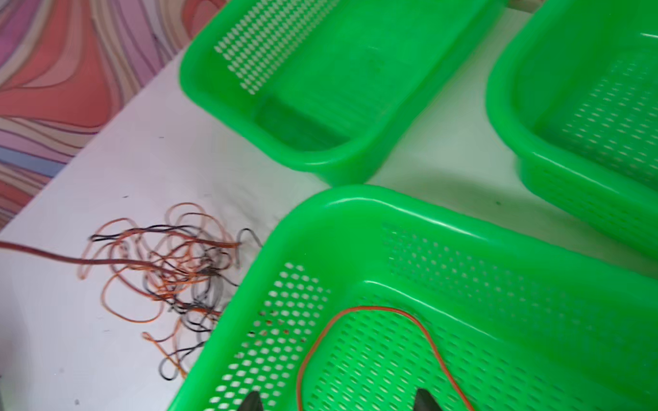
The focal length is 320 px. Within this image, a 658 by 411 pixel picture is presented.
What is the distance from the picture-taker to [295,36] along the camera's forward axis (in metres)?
0.443

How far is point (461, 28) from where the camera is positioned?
0.264m

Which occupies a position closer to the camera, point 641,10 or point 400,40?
point 641,10

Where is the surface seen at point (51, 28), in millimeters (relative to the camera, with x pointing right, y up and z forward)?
(-409, 245, 494)

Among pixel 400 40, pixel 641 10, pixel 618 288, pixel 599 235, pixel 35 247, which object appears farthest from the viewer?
pixel 35 247

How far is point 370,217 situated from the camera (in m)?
0.227

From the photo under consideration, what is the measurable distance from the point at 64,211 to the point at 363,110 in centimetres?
44.8

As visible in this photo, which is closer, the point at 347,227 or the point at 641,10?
the point at 347,227

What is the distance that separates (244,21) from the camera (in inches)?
15.57

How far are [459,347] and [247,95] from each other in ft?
1.193

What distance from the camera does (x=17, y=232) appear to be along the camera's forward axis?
1.584 feet

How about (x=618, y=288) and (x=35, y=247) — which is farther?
(x=35, y=247)

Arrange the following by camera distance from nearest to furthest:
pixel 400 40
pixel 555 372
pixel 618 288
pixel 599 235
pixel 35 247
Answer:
pixel 618 288 → pixel 555 372 → pixel 599 235 → pixel 400 40 → pixel 35 247

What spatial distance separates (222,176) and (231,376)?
0.252 meters

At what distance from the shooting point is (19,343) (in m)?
0.385

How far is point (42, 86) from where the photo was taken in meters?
0.515

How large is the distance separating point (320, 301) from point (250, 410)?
0.187 meters

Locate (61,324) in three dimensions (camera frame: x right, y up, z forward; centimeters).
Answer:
(-31.8, -13.3, 37.9)

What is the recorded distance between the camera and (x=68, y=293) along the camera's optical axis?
1.303 feet

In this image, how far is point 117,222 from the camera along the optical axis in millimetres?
428

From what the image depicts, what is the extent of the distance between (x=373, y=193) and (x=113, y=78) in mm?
574

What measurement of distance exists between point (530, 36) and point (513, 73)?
0.034 meters

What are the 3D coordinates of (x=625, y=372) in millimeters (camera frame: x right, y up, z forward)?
(182, -96, 190)
